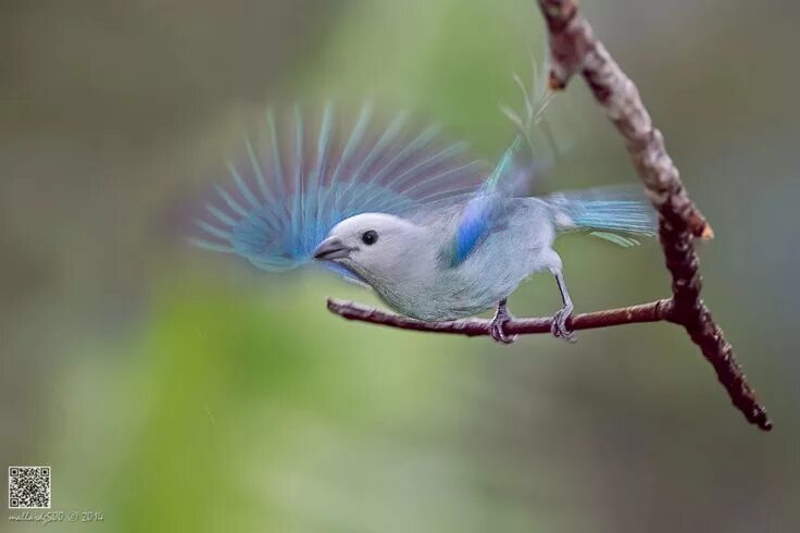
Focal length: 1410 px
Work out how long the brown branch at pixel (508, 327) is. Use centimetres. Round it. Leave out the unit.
15
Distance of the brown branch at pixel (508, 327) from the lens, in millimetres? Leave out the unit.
638
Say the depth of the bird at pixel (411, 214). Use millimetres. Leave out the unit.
616
